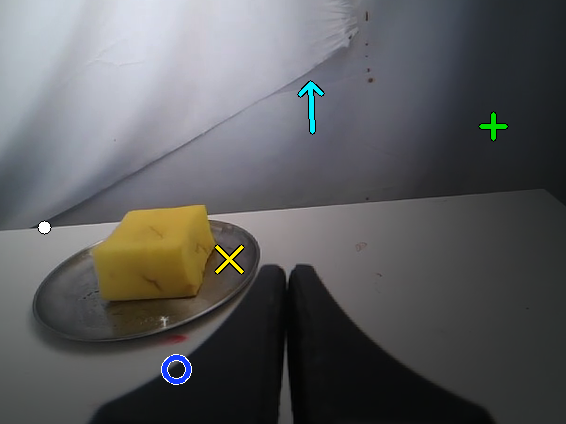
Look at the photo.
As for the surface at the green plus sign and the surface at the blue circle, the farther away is the surface at the green plus sign.
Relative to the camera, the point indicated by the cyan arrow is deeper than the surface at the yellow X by two hundred sixty-seven millimetres.
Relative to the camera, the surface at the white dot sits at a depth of one thousand thirty-four millimetres.
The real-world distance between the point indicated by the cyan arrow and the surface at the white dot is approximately six hundred sixty-four millimetres.
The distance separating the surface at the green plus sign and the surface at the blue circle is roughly nine hundred eighteen millimetres.
